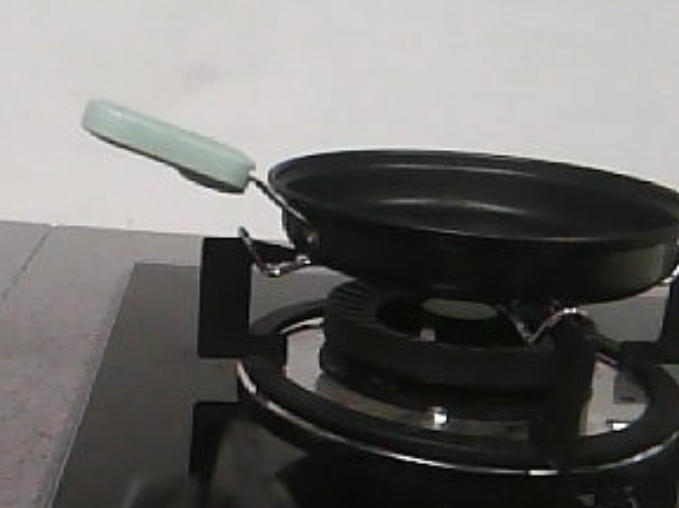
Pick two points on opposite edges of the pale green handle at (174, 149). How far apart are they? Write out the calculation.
True size: about 6.4 cm
Edge pixels: (83, 114), (247, 177)
Size in pixels = sqrt((247 - 83)^2 + (177 - 114)^2) = 176 px
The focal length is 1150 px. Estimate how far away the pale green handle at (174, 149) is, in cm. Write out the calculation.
Distance = focal length * true size / size in pixels = 1150 * 6.4 / 176 = 41.8 cm
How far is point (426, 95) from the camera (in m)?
0.72
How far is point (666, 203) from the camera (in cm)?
44.3
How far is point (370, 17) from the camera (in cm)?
70.2
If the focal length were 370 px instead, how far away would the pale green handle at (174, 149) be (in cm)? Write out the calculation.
Distance = focal length * true size / size in pixels = 370 * 6.4 / 176 = 13.5 cm
